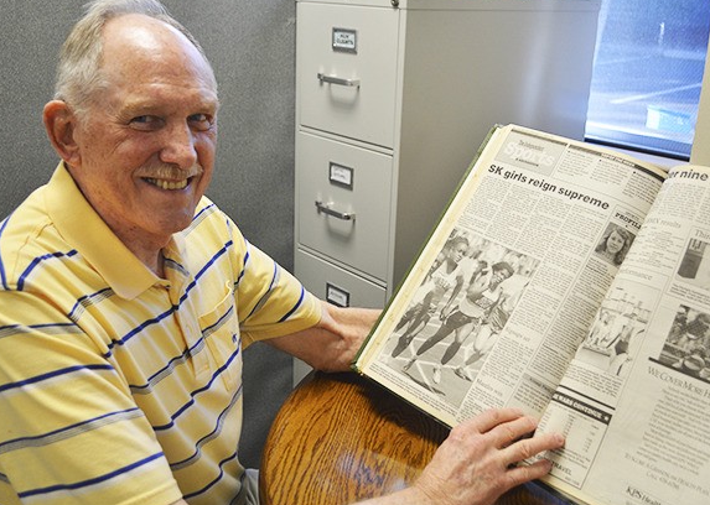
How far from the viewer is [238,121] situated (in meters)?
1.85

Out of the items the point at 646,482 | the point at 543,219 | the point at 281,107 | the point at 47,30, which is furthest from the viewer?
the point at 281,107

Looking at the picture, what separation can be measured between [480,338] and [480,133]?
793mm

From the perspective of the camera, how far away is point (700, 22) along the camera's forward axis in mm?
1852

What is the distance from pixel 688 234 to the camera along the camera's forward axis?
94 centimetres

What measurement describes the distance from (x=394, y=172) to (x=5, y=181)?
75 cm

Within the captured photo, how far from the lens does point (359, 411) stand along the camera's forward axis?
1.15 metres

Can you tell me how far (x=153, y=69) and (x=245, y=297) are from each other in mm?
408

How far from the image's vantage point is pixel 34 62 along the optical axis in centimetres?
149

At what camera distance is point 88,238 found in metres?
0.99

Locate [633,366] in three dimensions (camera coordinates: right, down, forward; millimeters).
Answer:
(316, 130, 917)

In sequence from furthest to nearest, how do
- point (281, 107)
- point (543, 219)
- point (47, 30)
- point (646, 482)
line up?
point (281, 107), point (47, 30), point (543, 219), point (646, 482)

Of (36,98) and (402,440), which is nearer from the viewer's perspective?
(402,440)

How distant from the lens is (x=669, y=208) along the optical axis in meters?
0.97

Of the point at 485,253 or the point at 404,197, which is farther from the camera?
the point at 404,197

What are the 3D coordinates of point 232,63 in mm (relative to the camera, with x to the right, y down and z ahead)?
(-273, -421, 1802)

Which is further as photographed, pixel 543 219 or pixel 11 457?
pixel 543 219

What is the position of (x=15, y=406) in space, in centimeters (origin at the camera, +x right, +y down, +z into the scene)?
(-37, 17, 88)

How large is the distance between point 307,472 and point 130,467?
9.5 inches

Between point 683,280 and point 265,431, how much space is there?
1.38 metres

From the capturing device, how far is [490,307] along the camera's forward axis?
1076 mm

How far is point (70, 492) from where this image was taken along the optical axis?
878mm

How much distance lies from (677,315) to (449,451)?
1.02 ft
